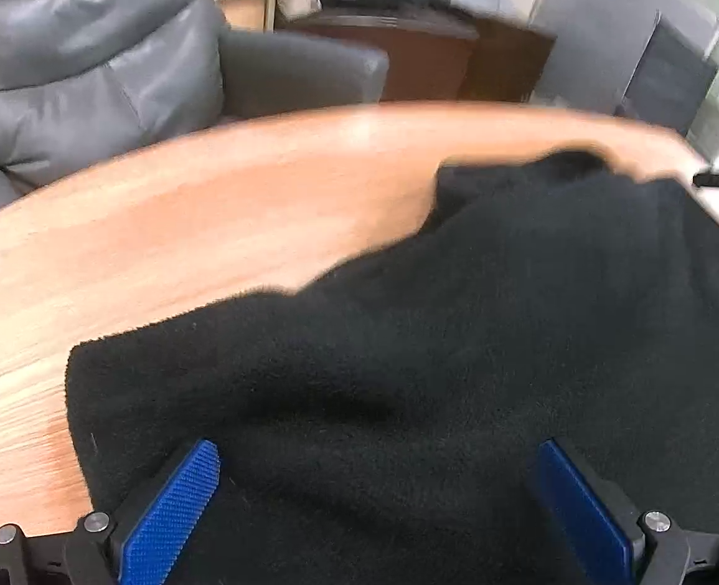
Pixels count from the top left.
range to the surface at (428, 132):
0.26 m
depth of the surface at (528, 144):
0.28 m
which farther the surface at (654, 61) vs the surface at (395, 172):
The surface at (654, 61)
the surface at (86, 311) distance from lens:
0.15 m
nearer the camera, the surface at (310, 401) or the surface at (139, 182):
The surface at (310, 401)
